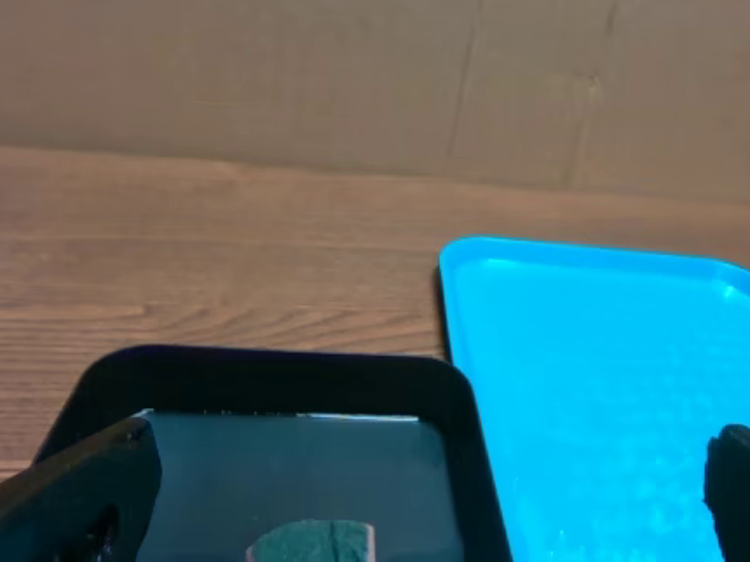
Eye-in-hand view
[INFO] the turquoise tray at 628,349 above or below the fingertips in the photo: above
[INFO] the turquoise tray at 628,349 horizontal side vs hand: right
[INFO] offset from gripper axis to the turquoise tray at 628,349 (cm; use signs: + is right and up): (14, -17)
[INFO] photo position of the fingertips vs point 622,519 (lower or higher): higher
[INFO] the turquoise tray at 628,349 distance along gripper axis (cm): 26
